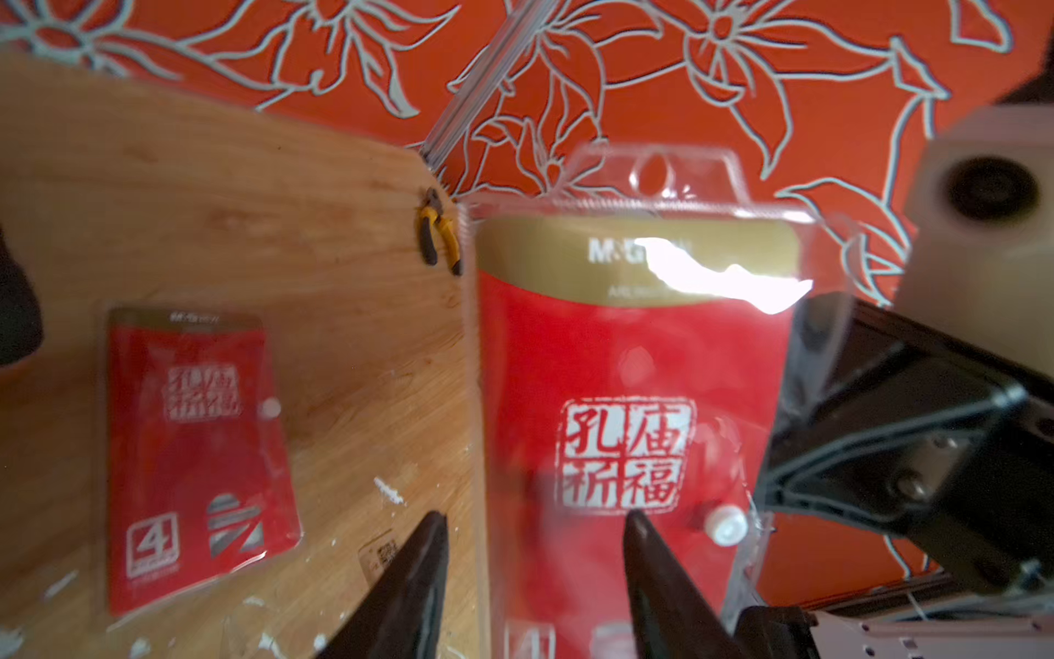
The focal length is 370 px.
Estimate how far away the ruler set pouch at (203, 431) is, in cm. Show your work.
Actual size ≈ 15.9 cm
Edges: (203, 312), (205, 582)
Size in pixels = √((205 − 203)² + (582 − 312)²) = 270 px
Depth = focal length × actual size ÷ size in pixels = 370 × 15.9 ÷ 270 = 21.8 cm
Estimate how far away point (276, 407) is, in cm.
25.5
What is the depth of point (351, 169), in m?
0.492
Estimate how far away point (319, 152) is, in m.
0.464
